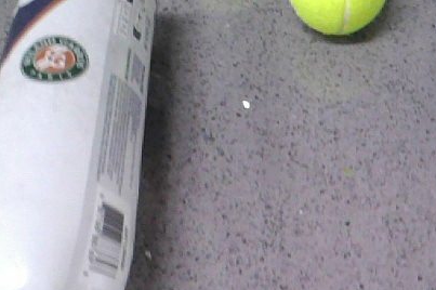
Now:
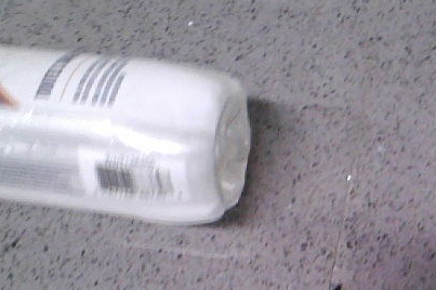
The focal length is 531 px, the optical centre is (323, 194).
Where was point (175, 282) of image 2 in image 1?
out of view
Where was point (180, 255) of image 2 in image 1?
out of view
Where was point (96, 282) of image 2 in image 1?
out of view
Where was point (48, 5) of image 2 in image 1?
out of view
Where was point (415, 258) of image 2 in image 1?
out of view
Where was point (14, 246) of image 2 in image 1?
out of view
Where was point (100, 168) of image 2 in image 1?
out of view
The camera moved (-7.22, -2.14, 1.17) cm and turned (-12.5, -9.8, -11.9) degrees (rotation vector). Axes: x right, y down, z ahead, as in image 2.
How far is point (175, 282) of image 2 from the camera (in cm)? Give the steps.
Match in image 1: out of view, so can't triangulate
Depth ≈ 26.4 cm
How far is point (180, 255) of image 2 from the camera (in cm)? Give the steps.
Match in image 1: out of view, so can't triangulate
Depth ≈ 26.8 cm
